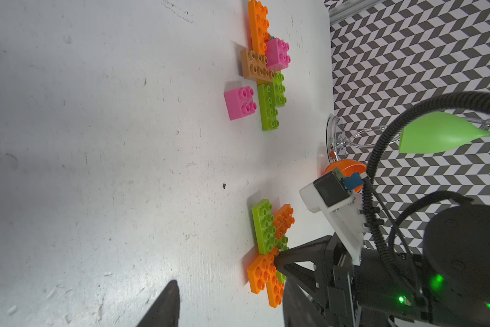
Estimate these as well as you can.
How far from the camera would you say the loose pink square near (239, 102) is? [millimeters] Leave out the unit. 243
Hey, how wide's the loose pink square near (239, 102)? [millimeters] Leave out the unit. 36
